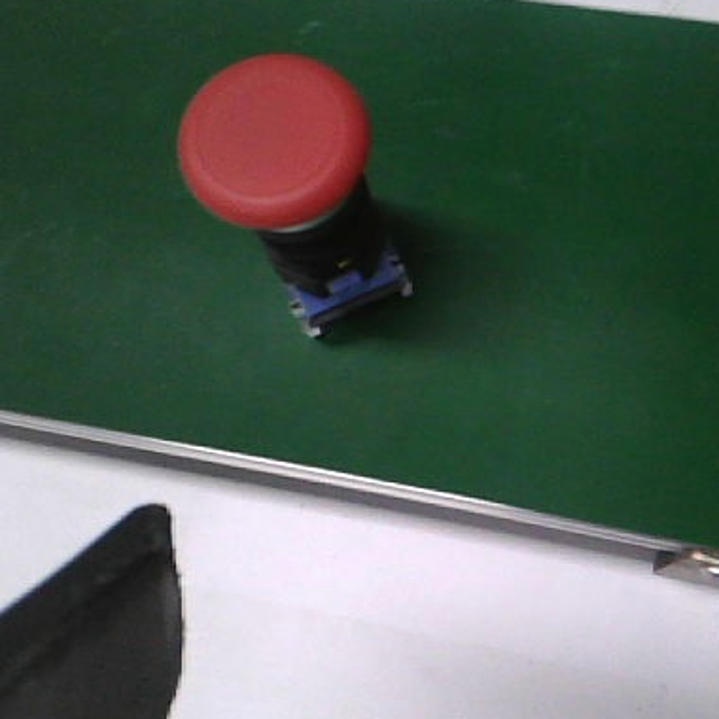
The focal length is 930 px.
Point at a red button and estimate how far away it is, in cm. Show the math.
Location: (275, 133)
Endpoints: (178, 140), (369, 140)
Apparent span = 369 - 178 = 191 px
True span ≈ 3.7 cm
Distance = focal length · true span / apparent span = 930 · 3.7 / 191 = 18.0 cm
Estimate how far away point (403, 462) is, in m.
0.235
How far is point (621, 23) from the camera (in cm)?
26.9
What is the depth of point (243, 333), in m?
0.248
